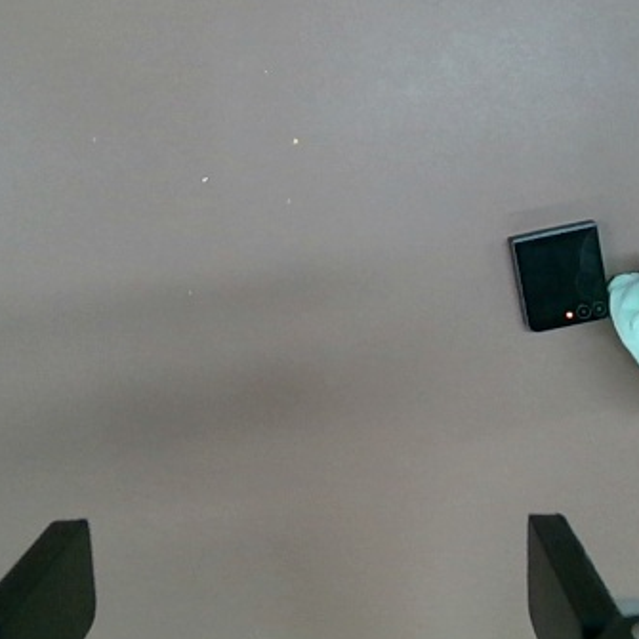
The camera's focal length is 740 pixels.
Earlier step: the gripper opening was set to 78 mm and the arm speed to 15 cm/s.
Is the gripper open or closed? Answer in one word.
Open
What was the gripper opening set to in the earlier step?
78 mm
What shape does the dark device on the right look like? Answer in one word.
Square
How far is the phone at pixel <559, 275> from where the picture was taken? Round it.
62 centimeters.
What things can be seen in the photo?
A folded flip phone, part of a pale mint-coloured object, a grey-brown surface and two dark gripper fingers
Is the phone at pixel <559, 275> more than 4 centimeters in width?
Yes.
